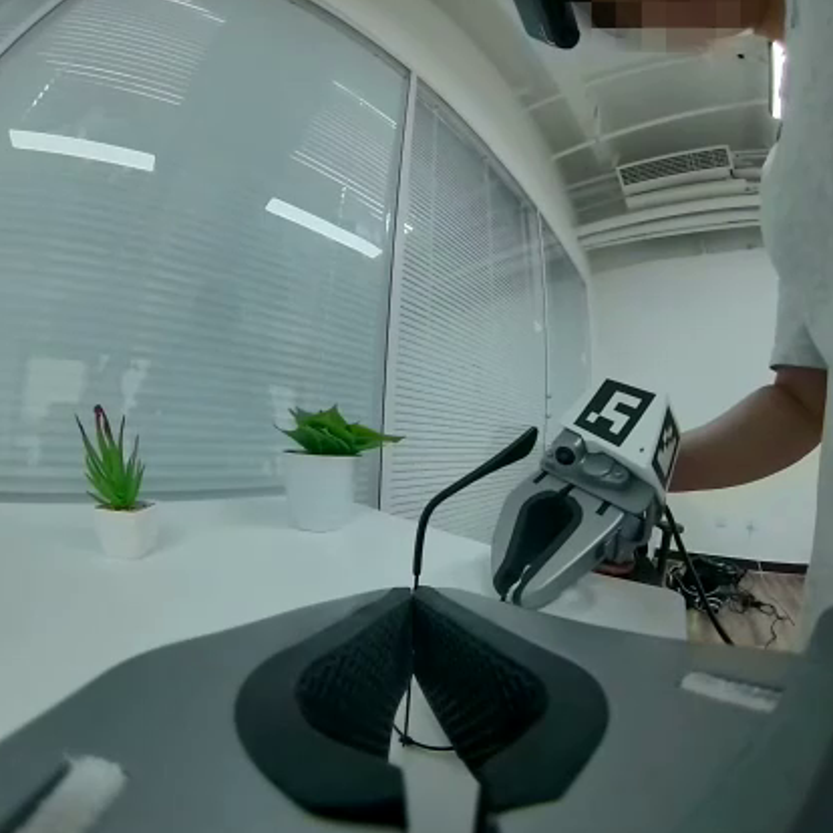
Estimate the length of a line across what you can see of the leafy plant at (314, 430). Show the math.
True span ≈ 12.7 cm
Opposite edges: (278, 430), (375, 430)
Span in pixels = 375 − 278 = 97 px
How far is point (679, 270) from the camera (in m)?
1.896
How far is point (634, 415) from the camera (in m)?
0.200
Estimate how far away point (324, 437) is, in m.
0.349
